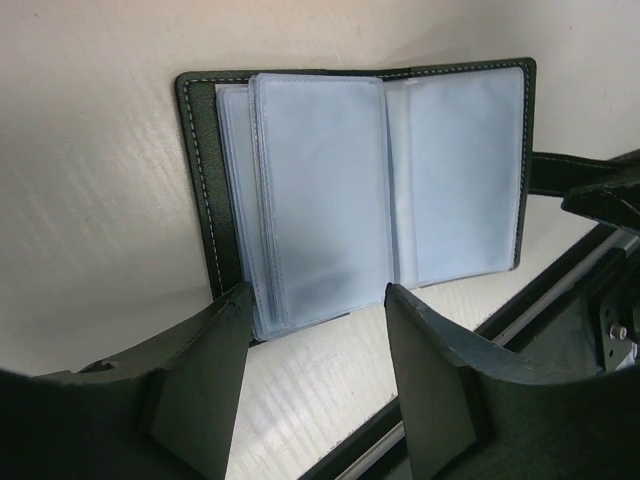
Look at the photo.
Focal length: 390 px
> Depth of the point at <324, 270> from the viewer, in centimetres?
16.0 centimetres
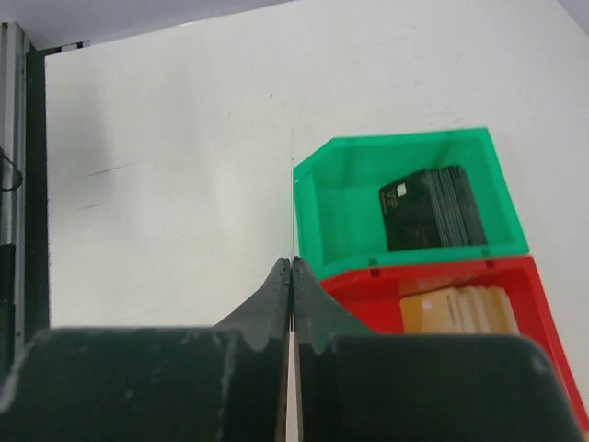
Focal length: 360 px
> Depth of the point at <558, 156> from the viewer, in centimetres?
39.8 centimetres
